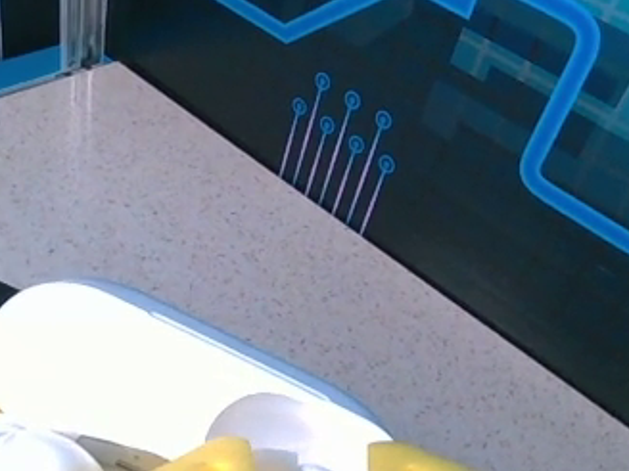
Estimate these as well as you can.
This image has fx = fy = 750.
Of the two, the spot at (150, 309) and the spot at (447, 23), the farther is the spot at (447, 23).
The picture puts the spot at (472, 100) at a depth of 61.5 centimetres.
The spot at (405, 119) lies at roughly 66.5 centimetres from the camera.
